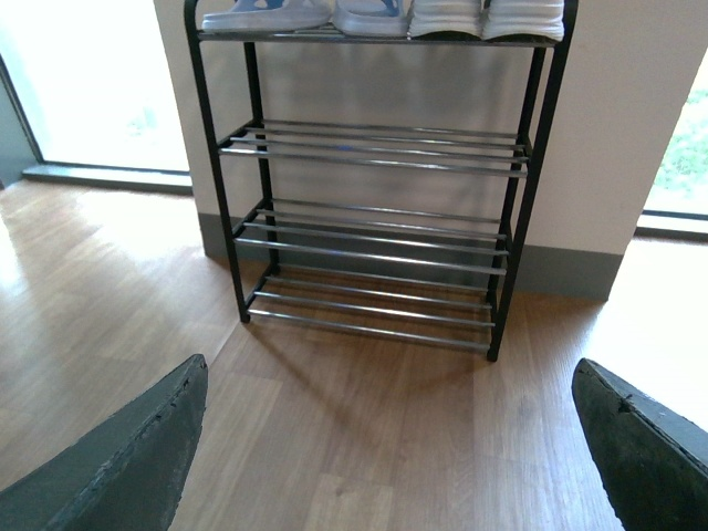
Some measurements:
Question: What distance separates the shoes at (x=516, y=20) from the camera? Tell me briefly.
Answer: Around 47.4 cm.

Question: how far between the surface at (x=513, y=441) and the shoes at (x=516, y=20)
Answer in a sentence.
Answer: The distance is about 56.4 cm.

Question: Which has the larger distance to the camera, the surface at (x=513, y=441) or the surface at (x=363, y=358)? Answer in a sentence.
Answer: The surface at (x=363, y=358) sits farther back.

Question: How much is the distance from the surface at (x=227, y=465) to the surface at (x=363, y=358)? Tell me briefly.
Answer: roughly 28.9 cm

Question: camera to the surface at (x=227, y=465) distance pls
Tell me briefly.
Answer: Around 63.2 cm.

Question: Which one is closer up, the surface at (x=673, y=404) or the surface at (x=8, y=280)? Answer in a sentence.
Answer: The surface at (x=673, y=404) is in front.

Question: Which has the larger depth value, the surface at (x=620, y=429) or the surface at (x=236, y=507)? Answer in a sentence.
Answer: I think the surface at (x=236, y=507).

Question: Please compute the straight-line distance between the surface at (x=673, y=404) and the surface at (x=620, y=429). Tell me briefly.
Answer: Roughly 81.5 cm in a straight line.

